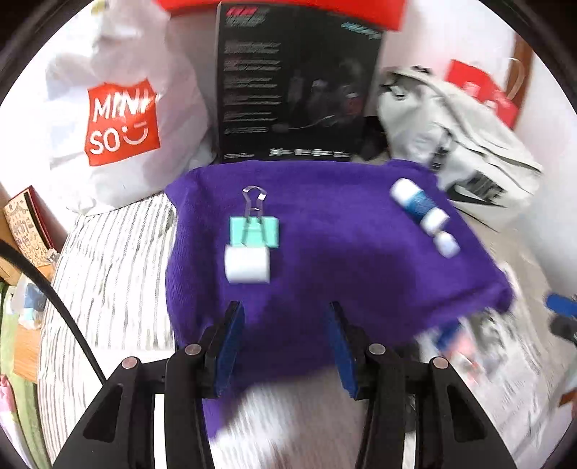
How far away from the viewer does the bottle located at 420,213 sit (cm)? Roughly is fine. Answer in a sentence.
In this image, the depth of the bottle located at 420,213 is roughly 23 cm.
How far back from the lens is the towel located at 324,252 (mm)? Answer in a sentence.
The towel located at 324,252 appears at a camera distance of 206 mm.
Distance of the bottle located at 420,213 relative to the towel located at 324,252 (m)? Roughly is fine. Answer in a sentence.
From the towel located at 324,252 to the bottle located at 420,213 it is 0.14 m.
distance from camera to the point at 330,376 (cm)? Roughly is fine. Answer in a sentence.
The range from the camera to the point at 330,376 is 14 cm.
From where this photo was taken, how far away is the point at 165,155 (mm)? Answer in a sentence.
The depth of the point at 165,155 is 199 mm.
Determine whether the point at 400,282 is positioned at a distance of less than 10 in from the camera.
Yes
